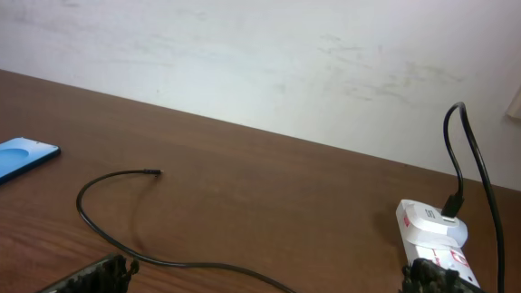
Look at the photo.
Robot self-check: advance 8 centimetres in gripper direction; still short of the strip at 442,256?
yes
can u tell if the strip at 442,256 is left or right of gripper
right
